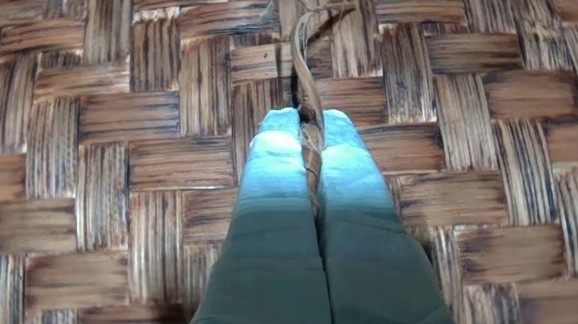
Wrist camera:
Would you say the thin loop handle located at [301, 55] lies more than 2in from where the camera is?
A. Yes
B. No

A

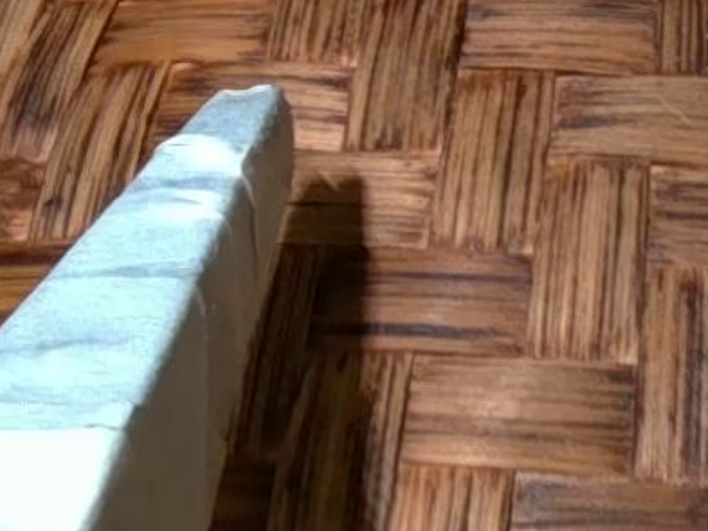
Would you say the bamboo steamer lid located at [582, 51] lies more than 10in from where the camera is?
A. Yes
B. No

B

